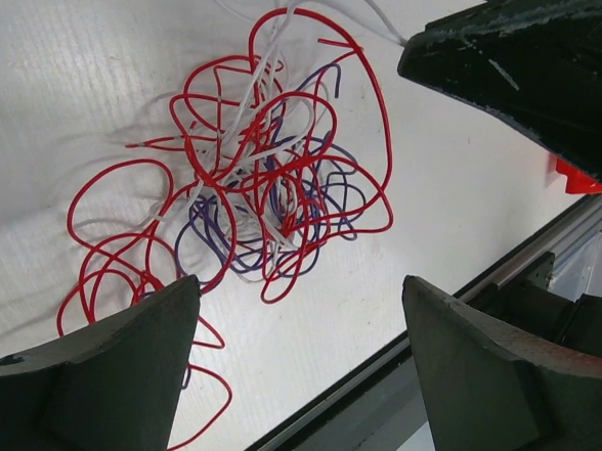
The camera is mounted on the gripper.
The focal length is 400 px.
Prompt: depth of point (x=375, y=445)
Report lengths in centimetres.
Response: Depth: 41.6 centimetres.

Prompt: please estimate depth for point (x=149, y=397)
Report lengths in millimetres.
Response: Point (x=149, y=397) sits about 103 millimetres away.

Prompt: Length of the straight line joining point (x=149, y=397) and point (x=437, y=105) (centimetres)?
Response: The distance is about 29.2 centimetres.

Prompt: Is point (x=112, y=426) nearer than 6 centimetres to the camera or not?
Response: No.

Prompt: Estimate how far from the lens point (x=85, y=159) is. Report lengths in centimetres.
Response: Looks like 17.6 centimetres.

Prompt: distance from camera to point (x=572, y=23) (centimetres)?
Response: Roughly 8.3 centimetres.

